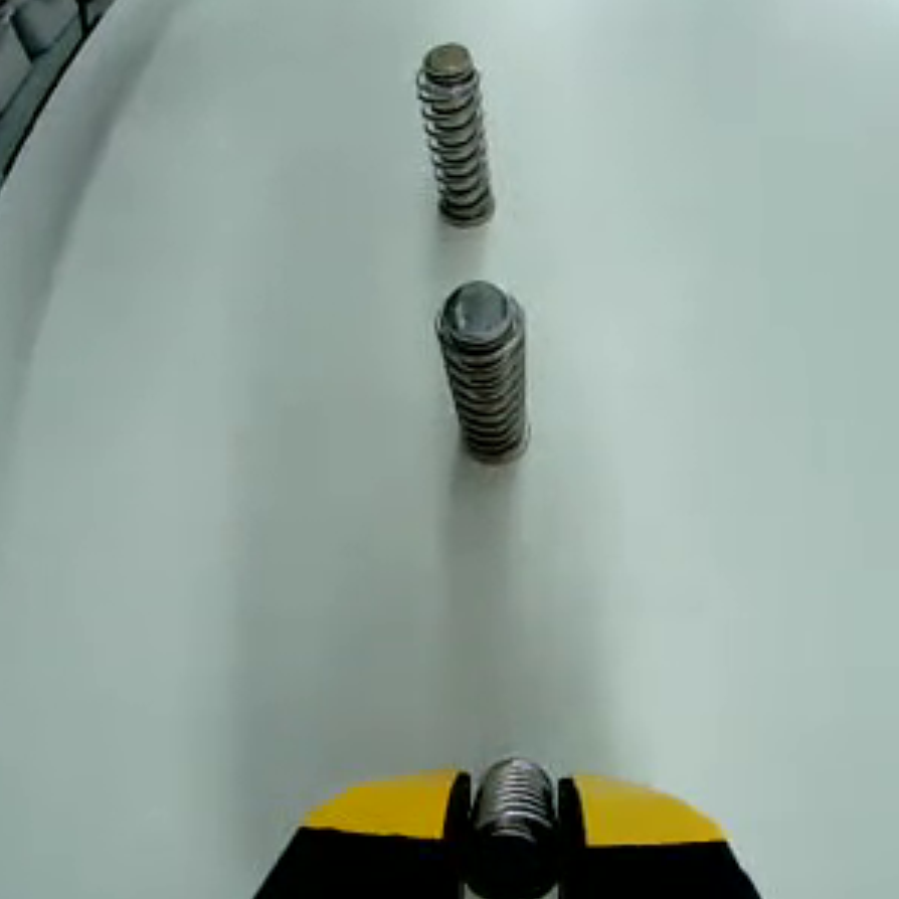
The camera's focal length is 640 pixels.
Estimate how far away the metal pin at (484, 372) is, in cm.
11.1
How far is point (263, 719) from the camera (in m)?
0.141
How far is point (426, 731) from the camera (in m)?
0.139
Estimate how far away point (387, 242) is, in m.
0.181
